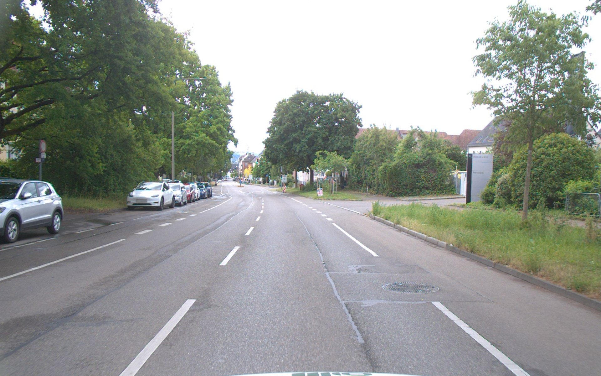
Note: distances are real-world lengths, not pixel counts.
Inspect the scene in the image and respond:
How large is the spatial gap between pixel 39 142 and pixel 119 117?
14.4 feet

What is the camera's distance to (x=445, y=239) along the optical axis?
1358cm

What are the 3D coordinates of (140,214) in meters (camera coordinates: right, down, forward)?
(-8.31, 1.41, 25.50)

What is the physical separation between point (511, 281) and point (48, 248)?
405 inches

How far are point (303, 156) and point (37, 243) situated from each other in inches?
2220

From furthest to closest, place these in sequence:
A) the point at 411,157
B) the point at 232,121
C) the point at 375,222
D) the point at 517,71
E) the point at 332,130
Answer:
1. the point at 332,130
2. the point at 232,121
3. the point at 411,157
4. the point at 375,222
5. the point at 517,71

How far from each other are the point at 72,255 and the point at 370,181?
157 feet

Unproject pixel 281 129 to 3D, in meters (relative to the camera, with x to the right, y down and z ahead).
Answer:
(-3.30, -7.29, 70.39)

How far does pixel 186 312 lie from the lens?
606cm

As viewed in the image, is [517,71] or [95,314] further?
[517,71]

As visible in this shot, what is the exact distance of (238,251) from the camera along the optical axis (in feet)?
38.7

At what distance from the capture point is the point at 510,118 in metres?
12.9

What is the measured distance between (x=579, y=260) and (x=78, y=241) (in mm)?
11824

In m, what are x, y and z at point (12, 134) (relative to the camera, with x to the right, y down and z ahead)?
(-14.99, -2.45, 25.86)

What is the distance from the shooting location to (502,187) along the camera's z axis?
2808cm

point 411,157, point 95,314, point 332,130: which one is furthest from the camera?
point 332,130

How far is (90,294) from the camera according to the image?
6.96 m

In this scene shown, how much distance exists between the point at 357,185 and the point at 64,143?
134 feet

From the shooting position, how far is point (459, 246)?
12283 millimetres

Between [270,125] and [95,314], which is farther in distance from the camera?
[270,125]

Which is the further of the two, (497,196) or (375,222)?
(497,196)

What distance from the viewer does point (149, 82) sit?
24019mm

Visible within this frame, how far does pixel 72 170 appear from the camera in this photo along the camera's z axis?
31.0 metres
